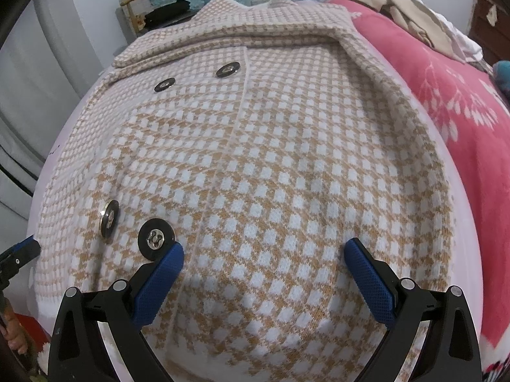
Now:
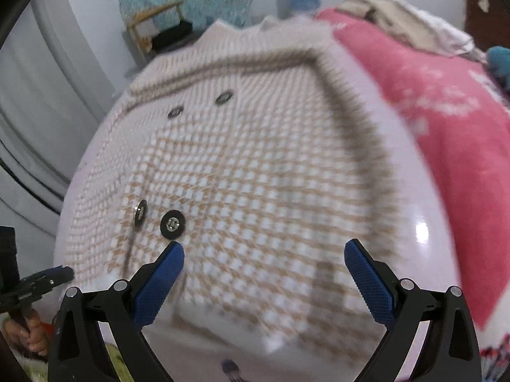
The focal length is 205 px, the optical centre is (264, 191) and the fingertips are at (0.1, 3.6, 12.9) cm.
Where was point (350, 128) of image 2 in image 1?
[385, 118]
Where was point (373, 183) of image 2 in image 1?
[420, 176]
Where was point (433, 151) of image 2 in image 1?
[463, 159]
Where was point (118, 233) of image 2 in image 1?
[80, 250]
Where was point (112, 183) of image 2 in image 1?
[81, 172]
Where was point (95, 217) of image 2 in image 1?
[61, 215]
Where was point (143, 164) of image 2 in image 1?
[115, 148]
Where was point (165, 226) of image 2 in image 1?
[145, 241]
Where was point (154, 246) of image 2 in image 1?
[130, 267]
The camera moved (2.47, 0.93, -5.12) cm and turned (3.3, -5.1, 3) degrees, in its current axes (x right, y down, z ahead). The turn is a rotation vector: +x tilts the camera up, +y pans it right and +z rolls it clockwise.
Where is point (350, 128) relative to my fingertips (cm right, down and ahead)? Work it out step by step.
In image 1: (385, 118)
Lens distortion: too large to triangulate
Depth by eye: about 18.6 cm
Right of the camera: about 8.6 cm
Down from the camera: about -6.3 cm
Offset = (right, down, depth) - fingertips = (8.6, -6.3, 18.6) - (0.1, 3.6, 12.9) = (8.5, -9.9, 5.7) cm
Between the fingers? no
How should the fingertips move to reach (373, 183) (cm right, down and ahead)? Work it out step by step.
In image 1: (420, 176)
Lens distortion: too large to triangulate
Depth by eye: about 14.4 cm
Right of the camera: about 8.5 cm
Down from the camera: about -0.6 cm
Offset = (right, down, depth) - fingertips = (8.5, -0.6, 14.4) - (0.1, 3.6, 12.9) = (8.4, -4.2, 1.5) cm
Between the fingers? no
